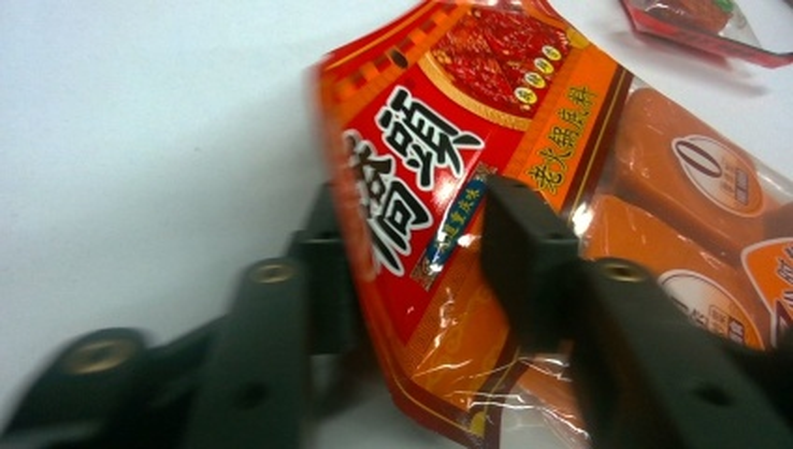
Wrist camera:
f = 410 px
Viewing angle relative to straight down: 33 deg
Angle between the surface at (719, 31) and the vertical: 71 deg
